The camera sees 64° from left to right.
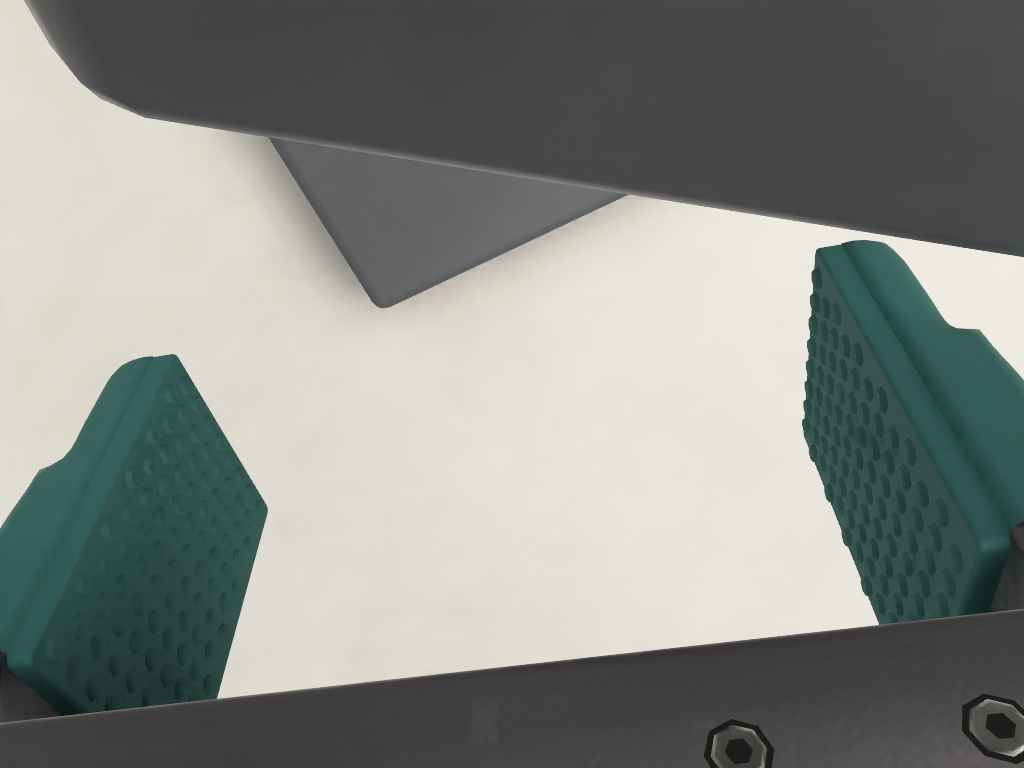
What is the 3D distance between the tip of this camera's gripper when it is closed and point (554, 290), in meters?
0.173

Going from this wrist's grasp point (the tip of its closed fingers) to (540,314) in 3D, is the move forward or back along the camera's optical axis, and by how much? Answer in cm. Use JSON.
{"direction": "forward", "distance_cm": 17.3}

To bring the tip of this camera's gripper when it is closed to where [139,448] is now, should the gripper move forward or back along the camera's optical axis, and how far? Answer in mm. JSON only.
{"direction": "back", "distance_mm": 20}

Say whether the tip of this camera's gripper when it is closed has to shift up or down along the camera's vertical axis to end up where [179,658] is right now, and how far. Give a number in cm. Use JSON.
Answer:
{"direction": "down", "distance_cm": 3.6}

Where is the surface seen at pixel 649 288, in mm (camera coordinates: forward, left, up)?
(302, -51, 35)

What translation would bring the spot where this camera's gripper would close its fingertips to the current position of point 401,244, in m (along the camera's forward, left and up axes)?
(0.134, 0.035, 0.047)

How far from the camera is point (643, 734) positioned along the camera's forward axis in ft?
0.198

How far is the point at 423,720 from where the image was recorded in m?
0.065

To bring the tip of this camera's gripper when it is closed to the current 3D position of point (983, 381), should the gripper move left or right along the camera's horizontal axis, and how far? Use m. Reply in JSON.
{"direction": "right", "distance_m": 0.052}

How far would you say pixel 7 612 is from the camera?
0.294 ft

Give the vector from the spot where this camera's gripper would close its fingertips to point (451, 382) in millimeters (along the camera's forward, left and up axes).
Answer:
(186, 23, 2)

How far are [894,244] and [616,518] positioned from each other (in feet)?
0.516

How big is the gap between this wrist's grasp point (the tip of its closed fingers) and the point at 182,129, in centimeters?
18.7

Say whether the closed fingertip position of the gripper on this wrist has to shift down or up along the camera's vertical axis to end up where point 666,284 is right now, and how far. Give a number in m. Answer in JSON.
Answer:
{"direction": "up", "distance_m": 0.039}

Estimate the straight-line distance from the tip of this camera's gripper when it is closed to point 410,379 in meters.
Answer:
0.188

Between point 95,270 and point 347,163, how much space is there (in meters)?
0.105

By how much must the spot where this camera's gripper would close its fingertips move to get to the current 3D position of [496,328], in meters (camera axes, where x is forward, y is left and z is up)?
(0.175, 0.005, 0.023)

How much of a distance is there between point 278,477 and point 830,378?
0.265m

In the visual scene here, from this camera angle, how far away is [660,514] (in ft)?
1.180

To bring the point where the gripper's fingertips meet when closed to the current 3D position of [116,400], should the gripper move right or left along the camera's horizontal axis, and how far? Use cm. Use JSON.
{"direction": "left", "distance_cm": 5.5}
